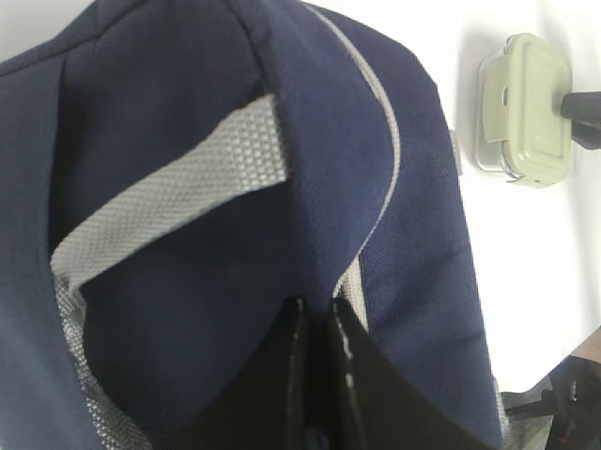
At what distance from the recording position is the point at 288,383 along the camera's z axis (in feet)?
0.256

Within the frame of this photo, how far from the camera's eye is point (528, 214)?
42.9 cm

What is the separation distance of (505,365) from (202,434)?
417mm

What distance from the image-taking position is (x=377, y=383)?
78 millimetres

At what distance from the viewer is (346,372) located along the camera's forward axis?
8.1cm

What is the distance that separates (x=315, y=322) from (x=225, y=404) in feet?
0.108

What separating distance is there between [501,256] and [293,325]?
1.185ft

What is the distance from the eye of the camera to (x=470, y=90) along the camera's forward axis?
1.235 ft

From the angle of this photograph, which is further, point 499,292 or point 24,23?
point 499,292

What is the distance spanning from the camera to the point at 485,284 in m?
0.400

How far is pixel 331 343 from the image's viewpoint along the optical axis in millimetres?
93

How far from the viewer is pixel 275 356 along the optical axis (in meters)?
0.087

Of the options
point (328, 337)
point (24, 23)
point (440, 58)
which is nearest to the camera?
point (328, 337)

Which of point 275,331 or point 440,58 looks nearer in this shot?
point 275,331

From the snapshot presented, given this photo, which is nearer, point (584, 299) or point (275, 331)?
point (275, 331)

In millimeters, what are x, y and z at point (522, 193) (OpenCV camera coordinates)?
(203, -14, 424)

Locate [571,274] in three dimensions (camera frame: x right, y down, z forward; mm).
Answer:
(270, 65, 465)

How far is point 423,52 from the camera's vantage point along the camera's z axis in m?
0.349

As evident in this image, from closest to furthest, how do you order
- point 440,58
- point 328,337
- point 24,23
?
point 328,337
point 24,23
point 440,58

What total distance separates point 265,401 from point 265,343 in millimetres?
22

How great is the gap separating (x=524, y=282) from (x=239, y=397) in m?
0.415

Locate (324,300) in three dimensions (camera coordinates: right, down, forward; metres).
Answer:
(0.005, 0.020, 0.103)

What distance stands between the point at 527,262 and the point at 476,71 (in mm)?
182
